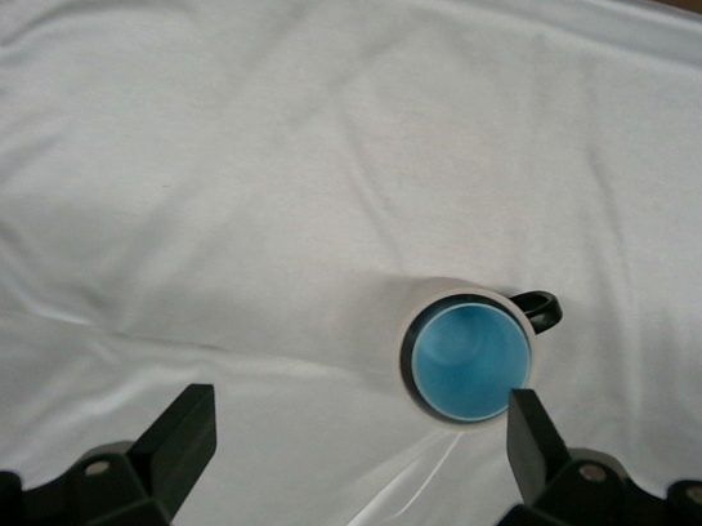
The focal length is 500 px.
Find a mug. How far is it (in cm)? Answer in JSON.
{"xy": [469, 338], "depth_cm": 38.8}
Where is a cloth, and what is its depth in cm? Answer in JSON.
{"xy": [259, 119], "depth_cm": 39.7}
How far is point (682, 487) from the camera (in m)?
0.098
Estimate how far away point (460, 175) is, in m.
0.404
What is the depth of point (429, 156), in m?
0.403
